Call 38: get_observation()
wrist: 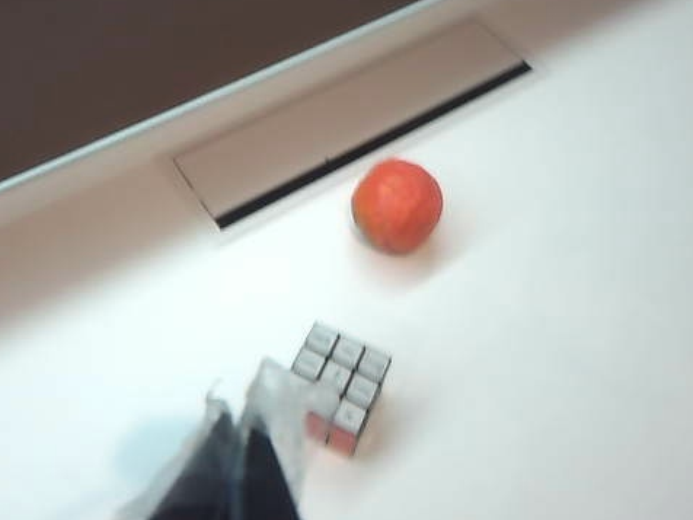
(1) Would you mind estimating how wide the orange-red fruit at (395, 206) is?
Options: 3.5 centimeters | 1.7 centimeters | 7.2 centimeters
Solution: 7.2 centimeters
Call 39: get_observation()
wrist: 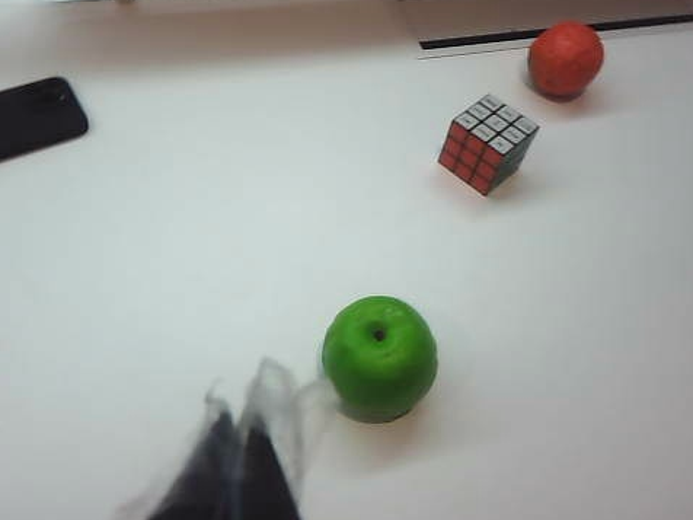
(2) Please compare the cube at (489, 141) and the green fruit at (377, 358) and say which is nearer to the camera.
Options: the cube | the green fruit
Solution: the green fruit
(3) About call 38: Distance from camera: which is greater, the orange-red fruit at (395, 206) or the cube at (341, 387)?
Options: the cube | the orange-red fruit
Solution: the orange-red fruit
